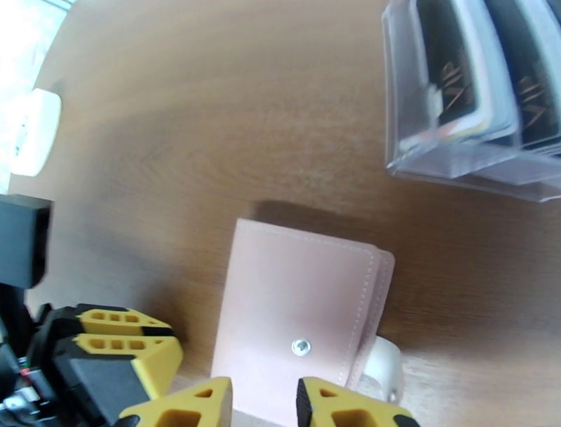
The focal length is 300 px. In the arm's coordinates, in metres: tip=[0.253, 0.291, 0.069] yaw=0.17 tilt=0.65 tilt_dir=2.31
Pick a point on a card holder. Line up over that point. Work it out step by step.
Card holder: at (304, 294)
Spot straight below the gripper: (316, 343)
Error right in the picture: about -0.006 m
Error up in the picture: about 0.023 m
Picture right, in the arm's axes = (cos(yaw), sin(yaw)) = (cos(0.17), sin(0.17)) = (0.986, 0.169)
Picture up, in the arm's axes = (-sin(yaw), cos(yaw)) = (-0.169, 0.986)
Move = error right * picture right + error up * picture up = -0.006 * (0.986, 0.169) + 0.023 * (-0.169, 0.986) = (-0.010, 0.022) m
New position = tip + move = (0.253, 0.291) + (-0.010, 0.022) = (0.243, 0.313) m
Distance to move = sqrt((-0.010)^2 + 0.022^2) = 0.024 m
Lined up to begin with (within 0.02 m)? 0.024 >= 0.02, so no
